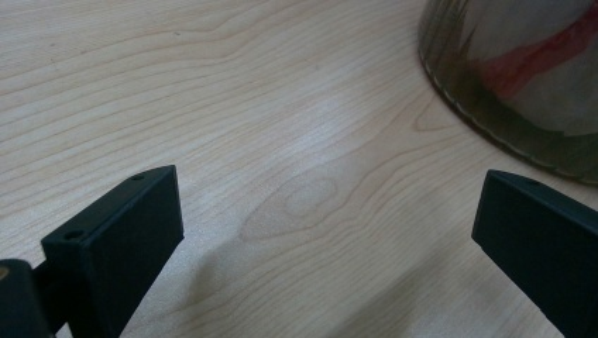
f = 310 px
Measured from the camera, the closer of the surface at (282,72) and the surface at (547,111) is the surface at (547,111).
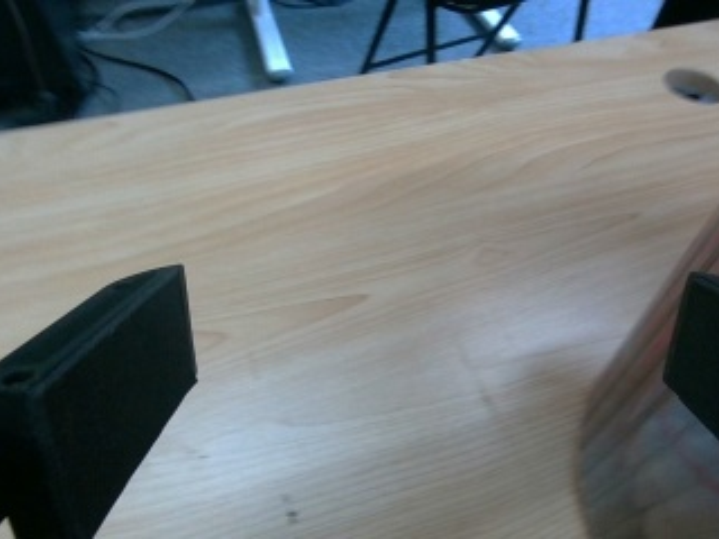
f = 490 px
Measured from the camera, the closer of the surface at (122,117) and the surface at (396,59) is the surface at (122,117).
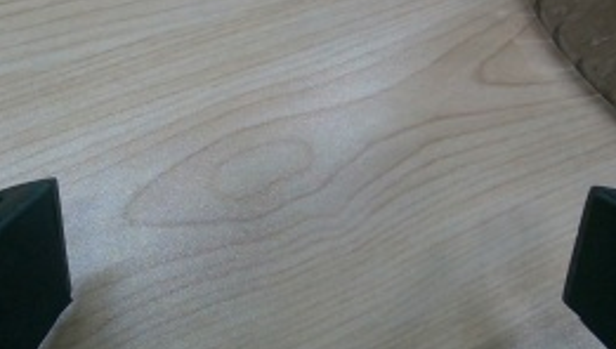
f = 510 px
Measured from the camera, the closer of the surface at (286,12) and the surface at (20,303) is the surface at (20,303).
